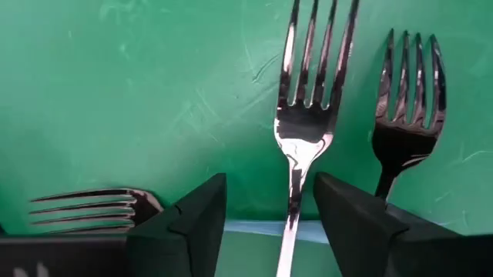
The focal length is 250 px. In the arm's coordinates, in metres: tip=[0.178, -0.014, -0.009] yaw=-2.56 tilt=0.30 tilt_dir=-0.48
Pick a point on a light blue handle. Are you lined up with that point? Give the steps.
Light blue handle: at (246, 229)
Spot straight below the gripper: (272, 184)
Error right in the picture: about -0.010 m
Error up in the picture: about -0.019 m
Picture right, in the arm's axes = (cos(yaw), sin(yaw)) = (cos(-2.56), sin(-2.56)) = (-0.836, -0.549)
Picture up, in the arm's axes = (-sin(yaw), cos(yaw)) = (0.549, -0.836)
Move = error right * picture right + error up * picture up = -0.010 * (-0.836, -0.549) + (-0.019) * (0.549, -0.836) = (-0.002, 0.021) m
New position = tip + move = (0.178, -0.014) + (-0.002, 0.021) = (0.176, 0.007) m
Length of the move = sqrt((-0.002)^2 + 0.021^2) = 0.021 m
Lined up (within 0.02 m)? 0.021 >= 0.02, so no
